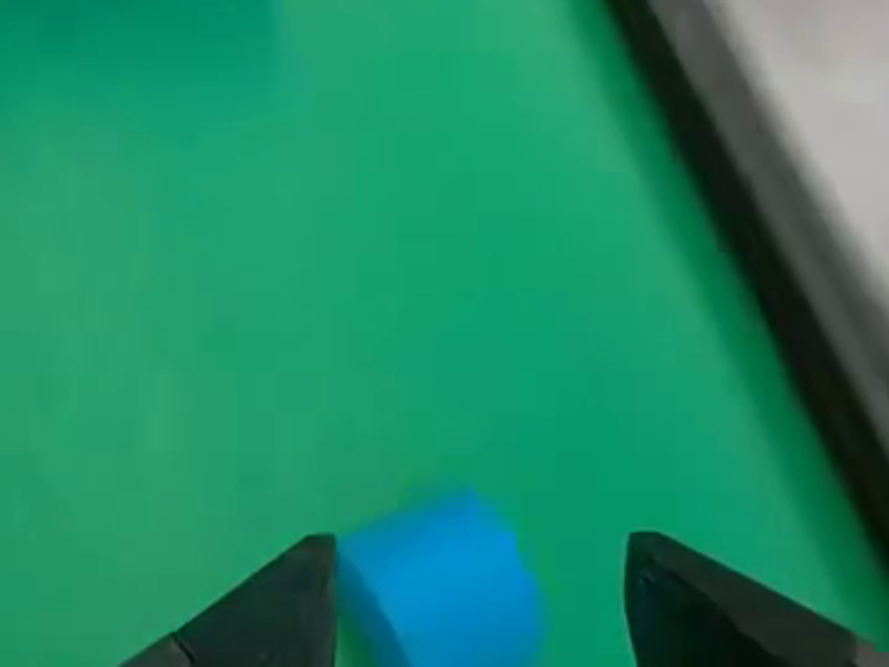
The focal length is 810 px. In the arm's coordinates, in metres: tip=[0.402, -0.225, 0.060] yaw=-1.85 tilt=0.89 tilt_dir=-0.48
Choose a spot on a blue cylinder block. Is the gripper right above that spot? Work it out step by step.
Blue cylinder block: at (443, 605)
Spot straight below the gripper: (404, 636)
Offset right in the image ≈ 0.007 m
Offset up in the image ≈ 0.006 m
Image right, in the arm's axes = (cos(yaw), sin(yaw)) = (cos(-1.85), sin(-1.85)) = (-0.276, -0.961)
Image up, in the arm's axes = (-sin(yaw), cos(yaw)) = (0.961, -0.276)
Move = offset right * image right + offset up * image up = 0.007 * (-0.276, -0.961) + 0.006 * (0.961, -0.276) = (0.004, -0.008) m
Goal = tip + move = (0.402, -0.225) + (0.004, -0.008) = (0.406, -0.233) m
Distance to move = sqrt(0.004^2 + (-0.008)^2) = 0.009 m
Lined up (within 0.02 m)? 0.009 < 0.02, so yes
